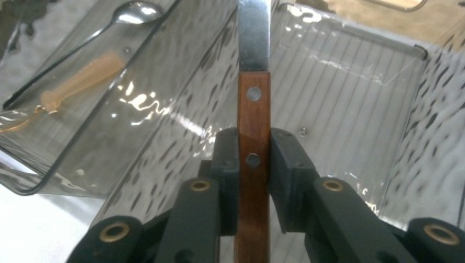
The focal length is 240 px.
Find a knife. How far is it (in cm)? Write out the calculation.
Position in the image: (252, 126)
Edges: (238, 131), (270, 131)
Apparent size = 270 − 238 = 32 px
Real size ≈ 1.1 cm
Distance = focal length × real size / apparent size = 240 × 1.1 / 32 = 8.2 cm
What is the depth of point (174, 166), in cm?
19.1
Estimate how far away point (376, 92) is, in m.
0.213
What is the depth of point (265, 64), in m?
0.085
